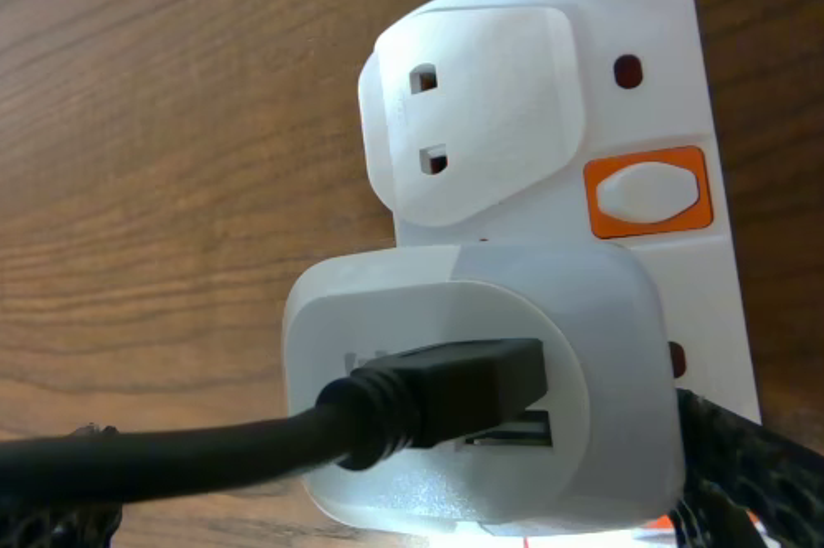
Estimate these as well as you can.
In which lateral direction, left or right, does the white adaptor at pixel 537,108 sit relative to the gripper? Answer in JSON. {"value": "right"}
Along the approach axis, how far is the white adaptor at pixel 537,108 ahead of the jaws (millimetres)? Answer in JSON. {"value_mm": 36}
